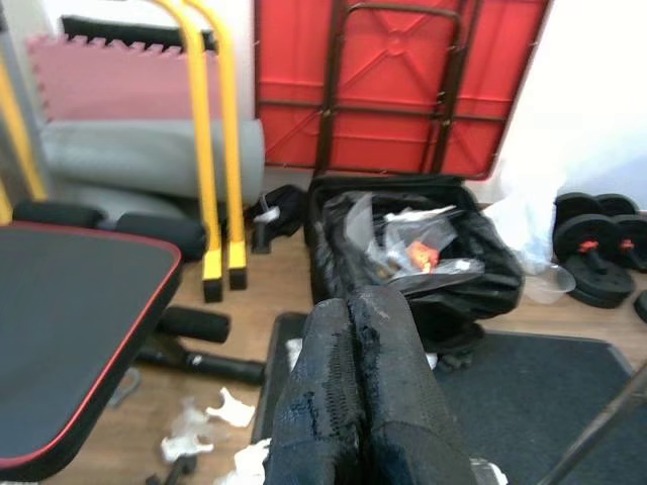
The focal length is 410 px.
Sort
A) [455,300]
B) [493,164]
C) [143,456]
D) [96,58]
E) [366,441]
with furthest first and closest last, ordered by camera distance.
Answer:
[493,164]
[96,58]
[455,300]
[143,456]
[366,441]

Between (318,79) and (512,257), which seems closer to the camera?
(512,257)

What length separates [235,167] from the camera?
1.126m

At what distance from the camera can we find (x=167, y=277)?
47.4 centimetres

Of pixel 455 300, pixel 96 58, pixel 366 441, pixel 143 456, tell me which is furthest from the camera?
pixel 96 58

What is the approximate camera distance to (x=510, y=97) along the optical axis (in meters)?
1.303

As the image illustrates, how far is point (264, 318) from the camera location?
1.083m

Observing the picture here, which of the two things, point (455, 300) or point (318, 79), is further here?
point (318, 79)

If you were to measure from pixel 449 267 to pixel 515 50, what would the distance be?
2.361ft

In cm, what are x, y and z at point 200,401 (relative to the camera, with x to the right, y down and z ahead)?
(-26.4, 33.6, 86.1)

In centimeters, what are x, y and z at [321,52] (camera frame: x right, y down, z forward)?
(-1.3, -55.9, 120.2)

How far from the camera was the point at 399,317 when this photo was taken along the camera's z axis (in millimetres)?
80

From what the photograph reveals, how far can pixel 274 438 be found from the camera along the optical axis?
6.6cm

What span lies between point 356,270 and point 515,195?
30.74 inches

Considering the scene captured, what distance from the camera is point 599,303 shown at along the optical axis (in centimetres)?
122.2

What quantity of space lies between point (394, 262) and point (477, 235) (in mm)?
228

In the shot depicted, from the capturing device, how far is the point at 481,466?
2.339 feet

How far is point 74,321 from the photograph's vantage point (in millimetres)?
400

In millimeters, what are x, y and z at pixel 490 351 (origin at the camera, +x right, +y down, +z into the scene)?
(419, 278, 1042)

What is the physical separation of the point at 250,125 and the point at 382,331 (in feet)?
4.007

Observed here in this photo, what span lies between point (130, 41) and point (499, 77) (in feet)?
3.641

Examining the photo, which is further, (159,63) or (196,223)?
(159,63)

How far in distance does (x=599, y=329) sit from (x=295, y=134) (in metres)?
1.069
